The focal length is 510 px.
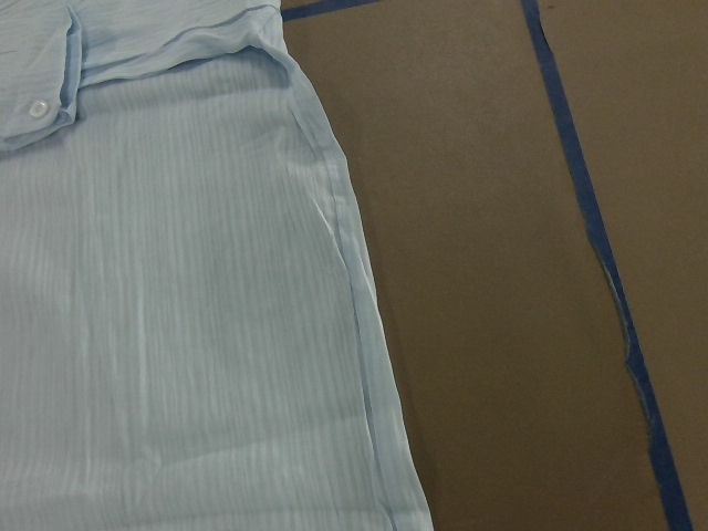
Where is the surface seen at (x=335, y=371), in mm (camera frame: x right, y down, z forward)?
(-10, 55, 263)

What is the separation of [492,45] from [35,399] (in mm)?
334

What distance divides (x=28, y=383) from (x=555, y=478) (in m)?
0.279

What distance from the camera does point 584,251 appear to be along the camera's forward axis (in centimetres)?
26.6

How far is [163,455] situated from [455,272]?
0.586ft

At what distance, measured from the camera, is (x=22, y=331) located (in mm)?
291

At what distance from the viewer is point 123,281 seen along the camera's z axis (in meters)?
0.296

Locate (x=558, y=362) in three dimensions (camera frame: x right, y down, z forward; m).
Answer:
(0.099, 0.048, 0.251)

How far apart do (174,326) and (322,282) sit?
0.086 m

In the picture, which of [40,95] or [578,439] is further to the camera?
[40,95]

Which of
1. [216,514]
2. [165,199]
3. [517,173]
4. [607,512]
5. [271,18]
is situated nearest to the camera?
[607,512]

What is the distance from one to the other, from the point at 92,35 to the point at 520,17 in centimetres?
29.1

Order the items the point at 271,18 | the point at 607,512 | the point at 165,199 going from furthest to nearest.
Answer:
the point at 271,18
the point at 165,199
the point at 607,512

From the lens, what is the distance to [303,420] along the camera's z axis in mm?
258

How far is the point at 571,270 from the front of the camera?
0.264 m

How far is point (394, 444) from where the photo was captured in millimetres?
247

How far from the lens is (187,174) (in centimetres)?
31.2

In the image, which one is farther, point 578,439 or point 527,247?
point 527,247

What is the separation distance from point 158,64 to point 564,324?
297mm

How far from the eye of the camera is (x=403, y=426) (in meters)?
0.250

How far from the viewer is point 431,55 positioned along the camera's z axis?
318mm

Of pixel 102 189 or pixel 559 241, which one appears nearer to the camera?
pixel 559 241

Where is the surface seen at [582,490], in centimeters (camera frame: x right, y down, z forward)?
(10.4, 10.3, 23.3)
